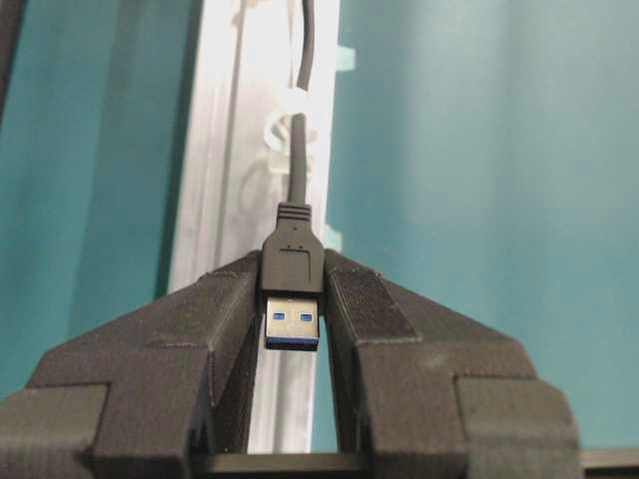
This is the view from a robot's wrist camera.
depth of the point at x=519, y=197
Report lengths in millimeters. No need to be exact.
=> 295
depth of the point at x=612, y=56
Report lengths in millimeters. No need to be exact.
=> 319
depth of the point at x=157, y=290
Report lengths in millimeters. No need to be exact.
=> 271
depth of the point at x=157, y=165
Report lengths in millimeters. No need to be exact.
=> 286
